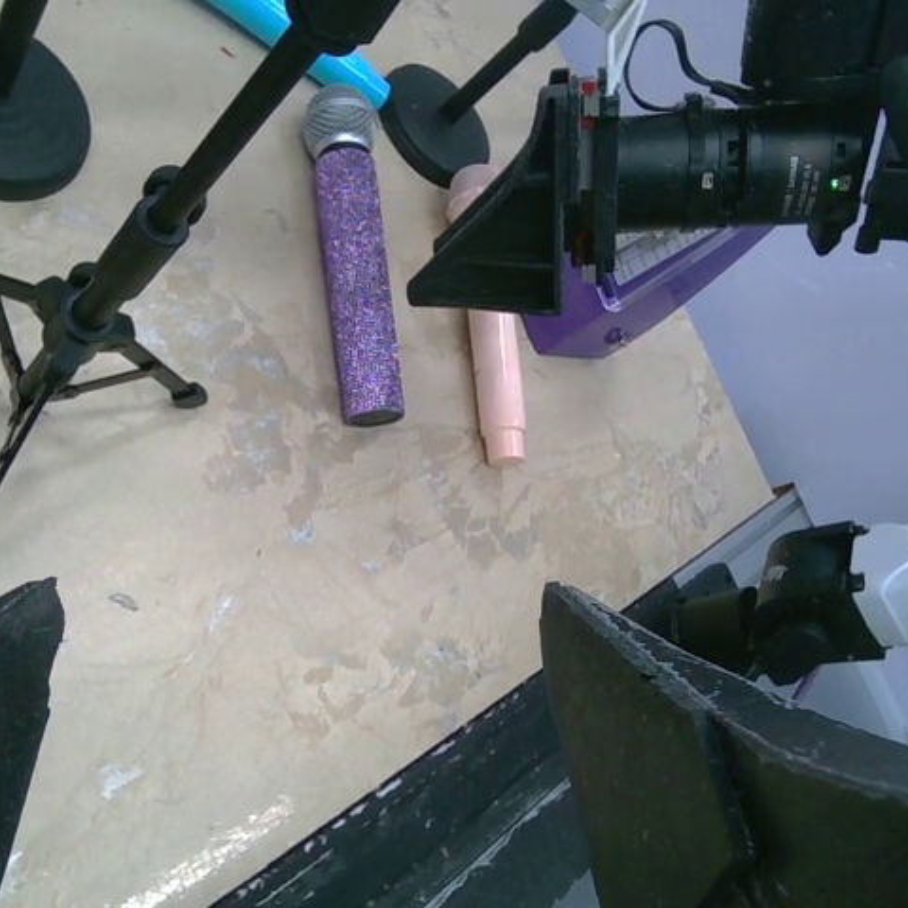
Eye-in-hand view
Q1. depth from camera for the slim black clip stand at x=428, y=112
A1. 64.0 centimetres

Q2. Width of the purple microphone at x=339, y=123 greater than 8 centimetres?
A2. no

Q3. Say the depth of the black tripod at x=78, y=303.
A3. 30.3 centimetres

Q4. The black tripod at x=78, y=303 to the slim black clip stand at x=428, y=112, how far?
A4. 43.3 centimetres

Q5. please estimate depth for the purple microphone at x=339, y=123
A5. 53.3 centimetres

